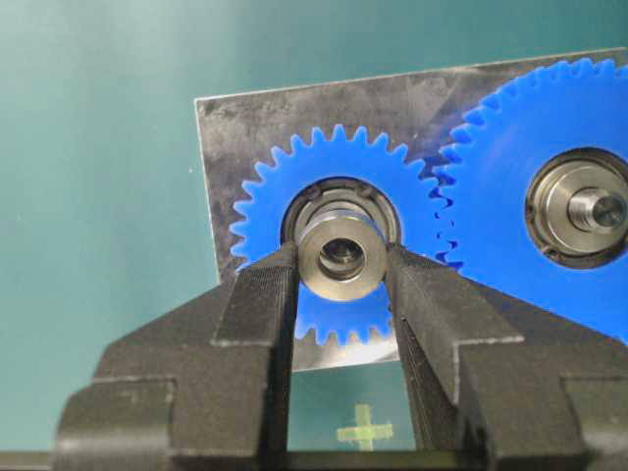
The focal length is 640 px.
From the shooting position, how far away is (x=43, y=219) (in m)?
0.245

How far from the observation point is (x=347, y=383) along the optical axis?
0.252 metres

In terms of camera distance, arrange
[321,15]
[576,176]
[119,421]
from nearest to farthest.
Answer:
1. [119,421]
2. [576,176]
3. [321,15]

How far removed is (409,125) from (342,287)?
0.248 ft

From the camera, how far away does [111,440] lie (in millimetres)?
71

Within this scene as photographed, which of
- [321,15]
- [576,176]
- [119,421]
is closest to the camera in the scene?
[119,421]

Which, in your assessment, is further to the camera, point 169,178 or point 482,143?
point 169,178

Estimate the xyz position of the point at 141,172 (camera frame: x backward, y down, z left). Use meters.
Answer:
(-0.242, -0.028, 0.064)

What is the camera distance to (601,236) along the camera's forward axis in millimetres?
176

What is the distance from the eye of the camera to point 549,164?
0.589 feet

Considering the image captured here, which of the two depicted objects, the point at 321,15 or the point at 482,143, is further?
the point at 321,15

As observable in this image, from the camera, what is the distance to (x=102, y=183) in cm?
24.3

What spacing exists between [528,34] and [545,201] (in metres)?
0.087

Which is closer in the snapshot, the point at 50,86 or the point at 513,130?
the point at 513,130

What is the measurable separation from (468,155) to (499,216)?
0.063 feet

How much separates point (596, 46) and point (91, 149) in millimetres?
191

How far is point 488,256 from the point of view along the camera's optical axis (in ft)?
0.589

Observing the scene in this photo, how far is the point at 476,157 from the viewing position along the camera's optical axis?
17.7cm

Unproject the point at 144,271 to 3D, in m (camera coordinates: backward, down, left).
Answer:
(-0.247, 0.010, 0.064)

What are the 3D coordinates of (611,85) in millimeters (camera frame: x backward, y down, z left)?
(-173, -43, -82)

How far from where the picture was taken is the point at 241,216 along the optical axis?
220 millimetres

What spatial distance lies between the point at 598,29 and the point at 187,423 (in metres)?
0.223

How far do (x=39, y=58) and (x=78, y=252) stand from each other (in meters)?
0.074
